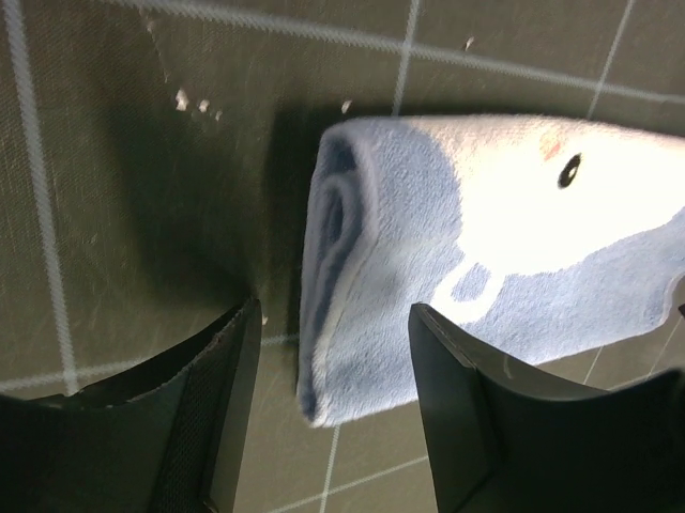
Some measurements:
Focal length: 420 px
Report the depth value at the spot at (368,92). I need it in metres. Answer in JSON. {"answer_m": 0.136}
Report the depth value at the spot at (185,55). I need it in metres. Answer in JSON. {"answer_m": 0.109}
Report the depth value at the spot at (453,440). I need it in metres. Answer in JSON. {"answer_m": 0.092}
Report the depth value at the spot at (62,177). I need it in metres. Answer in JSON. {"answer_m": 0.108}
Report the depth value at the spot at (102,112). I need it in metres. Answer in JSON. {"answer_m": 0.106}
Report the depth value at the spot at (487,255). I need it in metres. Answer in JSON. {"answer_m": 0.168}
